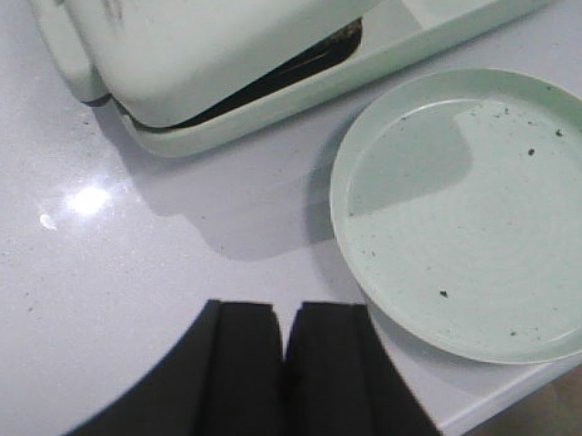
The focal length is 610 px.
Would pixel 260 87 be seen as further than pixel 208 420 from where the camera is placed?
Yes

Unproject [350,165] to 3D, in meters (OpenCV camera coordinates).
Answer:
(0.036, -0.032, 0.378)

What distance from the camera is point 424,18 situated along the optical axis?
1.180 ft

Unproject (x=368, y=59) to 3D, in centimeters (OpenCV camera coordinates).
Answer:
(4.5, -9.1, 35.4)

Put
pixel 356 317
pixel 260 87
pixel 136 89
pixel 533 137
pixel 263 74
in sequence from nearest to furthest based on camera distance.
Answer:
pixel 356 317 < pixel 136 89 < pixel 263 74 < pixel 260 87 < pixel 533 137

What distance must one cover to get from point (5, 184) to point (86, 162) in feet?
0.164

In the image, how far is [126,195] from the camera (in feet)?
1.250

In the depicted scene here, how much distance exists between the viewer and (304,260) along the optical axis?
36.3 centimetres

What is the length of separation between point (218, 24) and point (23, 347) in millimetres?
205

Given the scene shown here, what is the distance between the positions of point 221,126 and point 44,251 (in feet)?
0.431

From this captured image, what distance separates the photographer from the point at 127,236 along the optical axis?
370mm

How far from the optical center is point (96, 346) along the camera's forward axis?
343 millimetres

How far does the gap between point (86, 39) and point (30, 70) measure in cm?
13.0

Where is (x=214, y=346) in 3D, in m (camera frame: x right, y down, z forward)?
(-0.012, 0.020, 0.098)

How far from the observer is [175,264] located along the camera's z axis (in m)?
0.362

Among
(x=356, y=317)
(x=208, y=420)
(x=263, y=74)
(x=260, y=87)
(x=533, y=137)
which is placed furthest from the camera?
(x=533, y=137)

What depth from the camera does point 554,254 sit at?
356 millimetres

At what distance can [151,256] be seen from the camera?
0.364 meters

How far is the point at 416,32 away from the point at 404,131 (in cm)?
6.3

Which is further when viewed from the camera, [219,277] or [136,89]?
[219,277]

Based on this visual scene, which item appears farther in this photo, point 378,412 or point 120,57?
point 120,57

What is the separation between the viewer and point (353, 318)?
0.108 meters

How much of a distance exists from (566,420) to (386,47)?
0.949 m
